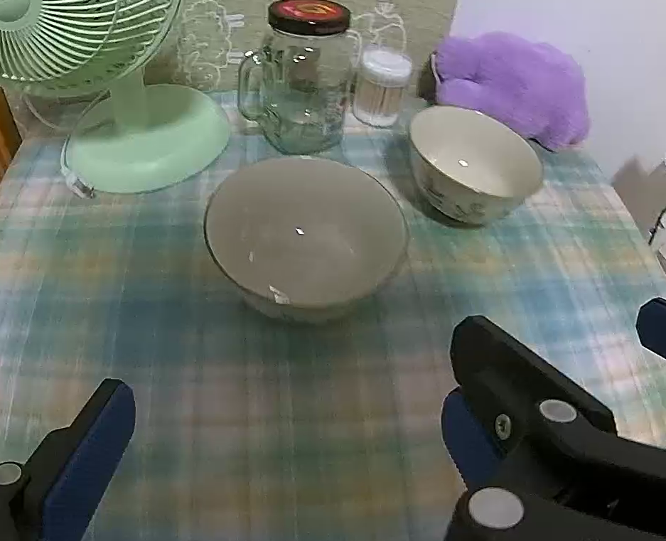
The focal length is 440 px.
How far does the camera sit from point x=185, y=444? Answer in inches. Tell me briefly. Measured from the camera, point x=185, y=444 is 9 inches away.
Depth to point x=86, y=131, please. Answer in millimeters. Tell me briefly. From where the picture was taken, point x=86, y=131 is about 376 millimeters away.
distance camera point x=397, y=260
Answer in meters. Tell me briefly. The distance from the camera to point x=397, y=260 is 0.26 meters.
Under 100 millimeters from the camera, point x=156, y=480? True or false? false
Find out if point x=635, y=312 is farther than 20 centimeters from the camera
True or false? true
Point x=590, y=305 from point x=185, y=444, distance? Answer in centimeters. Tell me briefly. The direct distance between point x=590, y=305 and point x=185, y=444 works out to 35 centimeters.
